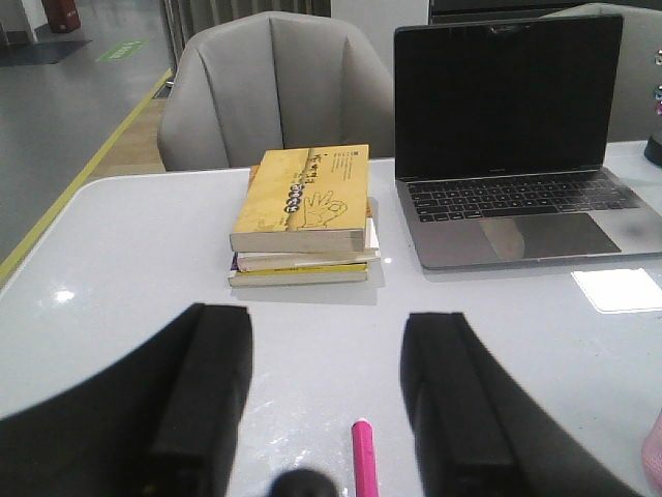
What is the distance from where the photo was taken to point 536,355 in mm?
458

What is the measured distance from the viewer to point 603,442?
1.264 feet

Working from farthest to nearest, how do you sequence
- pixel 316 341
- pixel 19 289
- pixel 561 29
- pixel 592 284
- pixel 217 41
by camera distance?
pixel 217 41 → pixel 561 29 → pixel 19 289 → pixel 592 284 → pixel 316 341

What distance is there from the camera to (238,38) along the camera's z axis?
1001 mm

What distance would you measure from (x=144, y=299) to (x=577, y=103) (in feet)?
2.007

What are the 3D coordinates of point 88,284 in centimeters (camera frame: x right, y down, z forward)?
(-27.8, 6.7, 58.3)

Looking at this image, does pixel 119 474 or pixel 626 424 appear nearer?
pixel 119 474

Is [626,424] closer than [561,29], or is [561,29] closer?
[626,424]

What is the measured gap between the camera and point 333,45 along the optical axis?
1004 millimetres

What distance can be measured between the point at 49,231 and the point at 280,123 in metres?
0.524

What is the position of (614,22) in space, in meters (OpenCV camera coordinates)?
(0.366, -0.262, 0.661)

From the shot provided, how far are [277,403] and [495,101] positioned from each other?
493 millimetres

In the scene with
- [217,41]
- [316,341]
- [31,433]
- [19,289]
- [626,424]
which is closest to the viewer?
[31,433]

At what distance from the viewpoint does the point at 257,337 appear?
1.634 ft

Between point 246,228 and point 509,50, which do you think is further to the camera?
point 509,50

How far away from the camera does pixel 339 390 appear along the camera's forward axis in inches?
17.26

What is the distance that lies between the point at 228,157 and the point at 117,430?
3.302 ft

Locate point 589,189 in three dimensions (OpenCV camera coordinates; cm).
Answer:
(34.1, -4.7, 67.9)

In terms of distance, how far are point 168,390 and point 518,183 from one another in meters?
0.688

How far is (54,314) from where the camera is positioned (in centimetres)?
54.3

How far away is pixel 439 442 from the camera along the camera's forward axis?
0.079 meters

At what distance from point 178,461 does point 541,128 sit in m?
0.731

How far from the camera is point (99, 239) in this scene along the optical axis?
65.9cm
